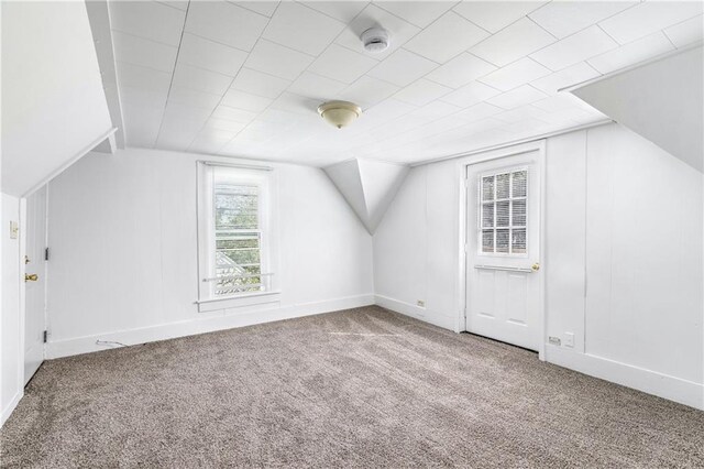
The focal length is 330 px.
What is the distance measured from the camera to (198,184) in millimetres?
4047

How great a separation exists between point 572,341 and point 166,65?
375 cm

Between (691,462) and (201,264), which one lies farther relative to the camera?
(201,264)

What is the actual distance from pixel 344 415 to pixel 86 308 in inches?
116

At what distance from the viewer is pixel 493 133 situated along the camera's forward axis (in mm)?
3180

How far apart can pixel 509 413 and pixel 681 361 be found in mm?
1343

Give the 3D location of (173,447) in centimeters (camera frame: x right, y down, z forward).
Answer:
(-103, 122, 192)

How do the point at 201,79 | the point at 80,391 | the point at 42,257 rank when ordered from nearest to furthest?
the point at 201,79
the point at 80,391
the point at 42,257

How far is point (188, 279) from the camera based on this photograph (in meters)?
3.98

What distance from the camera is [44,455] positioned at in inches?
73.0

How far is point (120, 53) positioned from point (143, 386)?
2.39 meters

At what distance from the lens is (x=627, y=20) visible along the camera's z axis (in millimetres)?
1462

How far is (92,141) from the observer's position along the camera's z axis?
2621 mm

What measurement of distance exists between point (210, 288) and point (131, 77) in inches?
106

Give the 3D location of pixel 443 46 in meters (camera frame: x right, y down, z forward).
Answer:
(0.47, -0.95, 1.69)

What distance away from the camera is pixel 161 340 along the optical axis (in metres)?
3.75

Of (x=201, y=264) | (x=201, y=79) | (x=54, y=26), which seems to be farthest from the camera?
(x=201, y=264)

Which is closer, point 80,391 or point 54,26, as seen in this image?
point 54,26

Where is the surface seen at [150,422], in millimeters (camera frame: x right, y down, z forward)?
(-1313, 1220, 2172)

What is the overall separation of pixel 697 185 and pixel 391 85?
2.26 m

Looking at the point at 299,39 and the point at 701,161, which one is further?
the point at 701,161

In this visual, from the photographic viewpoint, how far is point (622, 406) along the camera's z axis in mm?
2346

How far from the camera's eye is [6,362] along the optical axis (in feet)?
7.09
